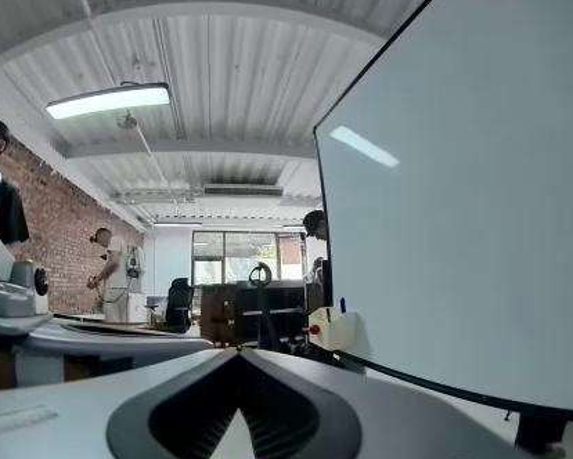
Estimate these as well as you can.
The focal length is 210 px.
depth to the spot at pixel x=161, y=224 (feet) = 13.9
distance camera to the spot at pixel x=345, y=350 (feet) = 1.9
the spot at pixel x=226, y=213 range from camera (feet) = 14.9
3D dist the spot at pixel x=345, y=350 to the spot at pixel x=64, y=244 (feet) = 11.3
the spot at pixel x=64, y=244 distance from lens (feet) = 6.1
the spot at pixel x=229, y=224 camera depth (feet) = 15.4
